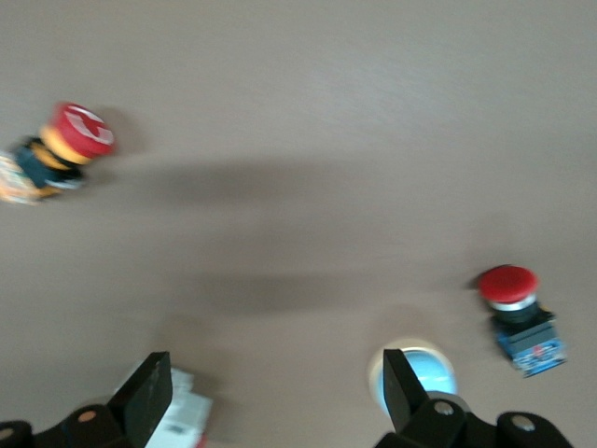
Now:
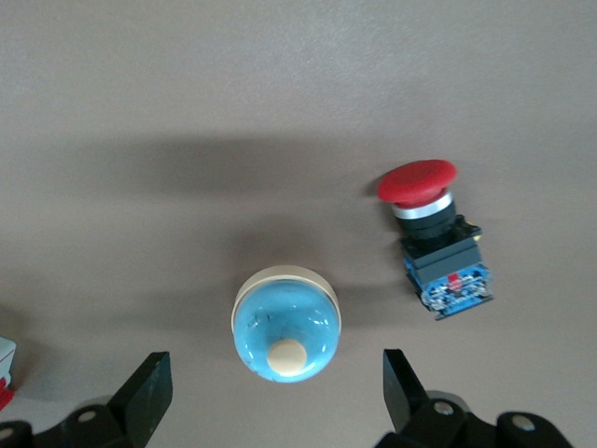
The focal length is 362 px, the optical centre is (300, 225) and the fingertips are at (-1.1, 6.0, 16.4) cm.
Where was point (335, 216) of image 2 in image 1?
[444, 303]
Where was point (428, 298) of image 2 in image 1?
[518, 362]
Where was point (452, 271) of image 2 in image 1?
[536, 344]
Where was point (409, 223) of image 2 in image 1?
[504, 313]
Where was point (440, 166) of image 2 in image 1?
[526, 276]
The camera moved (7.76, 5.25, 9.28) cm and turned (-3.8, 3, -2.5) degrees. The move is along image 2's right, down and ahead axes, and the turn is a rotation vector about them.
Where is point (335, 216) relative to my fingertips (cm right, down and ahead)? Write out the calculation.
Same point in image 1: (444, 303)
Lens distortion: small
Without the rotation = (444, 303) rotated by (3.8, -3, 2.5) degrees = (418, 283)
Shift in x = 418 - 335 = 83 px
Pixels from centre = 418 - 300 = 118 px
Depth = (focal length × move right - pixels from centre × move ahead) / shift = (362 × 7.76 - 118 × 9.28) / 83 = (2809.12 - 1095.04) / 83 = 1714.08 / 83 = 20.7 cm
Right of the camera = (x - centre x) × depth / focal length = (335 - 300) × 20.7 / 362 = 2.0 cm
Down from the camera = (y - centre y) × depth / focal length = (216 - 225) × 20.7 / 362 = -0.5 cm
From the fingertips = (right, down, depth) - fingertips = (2.0, -0.5, 20.7) - (-1.1, 6.0, 16.4) = (3.1, -6.5, 4.3) cm
Would closing now pinch that exact spot? no
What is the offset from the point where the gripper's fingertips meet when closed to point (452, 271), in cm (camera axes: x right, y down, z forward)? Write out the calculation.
Same point in image 1: (536, 344)
Lens distortion: small
Without the rotation = (536, 344) rotated by (3.8, -3, 2.5) degrees = (501, 324)
Shift in y = 324 - 271 = 53 px
Pixels from centre = 324 - 225 = 99 px
Depth = (focal length × move down - pixels from centre × move ahead) / shift = (362 × 5.25 - 99 × 9.28) / 53 = (1900.5 - 918.72) / 53 = 981.78 / 53 = 18.5 cm
Right of the camera = (x - centre x) × depth / focal length = (452 - 300) × 18.5 / 362 = 7.8 cm
Down from the camera = (y - centre y) × depth / focal length = (271 - 225) × 18.5 / 362 = 2.4 cm
From the fingertips = (right, down, depth) - fingertips = (7.8, 2.4, 18.5) - (-1.1, 6.0, 16.4) = (8.9, -3.6, 2.1) cm
Would closing now pinch that exact spot? no
